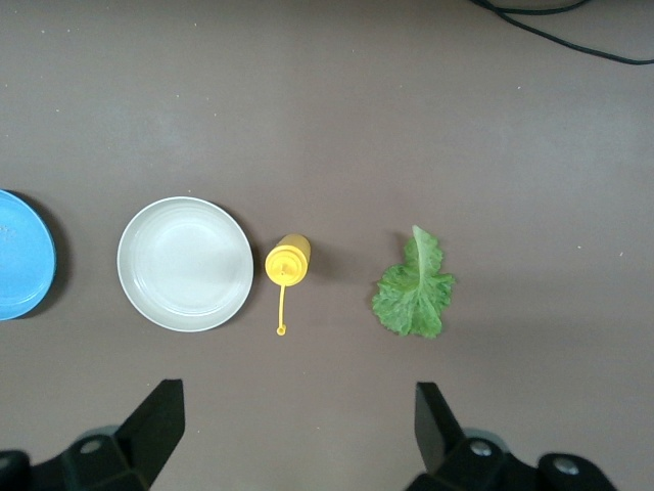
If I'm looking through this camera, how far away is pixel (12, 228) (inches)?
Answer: 22.6
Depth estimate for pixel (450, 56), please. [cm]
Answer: 54.7
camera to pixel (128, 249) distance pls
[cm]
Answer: 57.2
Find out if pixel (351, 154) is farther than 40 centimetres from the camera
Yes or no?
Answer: yes
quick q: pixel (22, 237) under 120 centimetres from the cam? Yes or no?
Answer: yes
